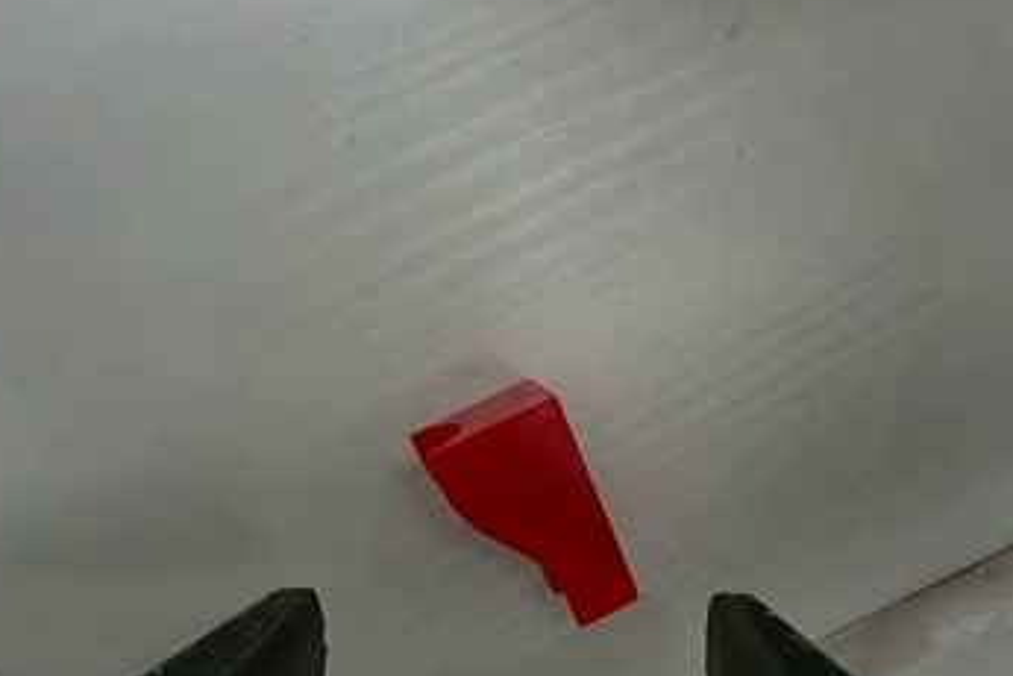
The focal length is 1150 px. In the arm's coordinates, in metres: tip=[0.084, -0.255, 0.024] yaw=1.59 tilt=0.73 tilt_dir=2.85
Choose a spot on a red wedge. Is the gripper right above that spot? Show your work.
Red wedge: pixel (529, 501)
Where the gripper would land: (497, 570)
Gap right in the image ≈ 0.002 m
Gap up in the image ≈ 0.014 m
Image right, in the arm's axes = (cos(yaw), sin(yaw)) = (cos(1.59), sin(1.59)) = (-0.019, 1.000)
Image up, in the arm's axes = (-sin(yaw), cos(yaw)) = (-1.000, -0.019)
Move = gap right · image right + gap up · image up = 0.002 · (-0.019, 1.000) + 0.014 · (-1.000, -0.019) = (-0.014, 0.002) m
Goal = tip + move = (0.084, -0.255) + (-0.014, 0.002) = (0.070, -0.253) m
Distance to move = √((-0.014)² + 0.002²) = 0.014 m
Lined up (within 0.02 m)? 0.014 < 0.02, so yes
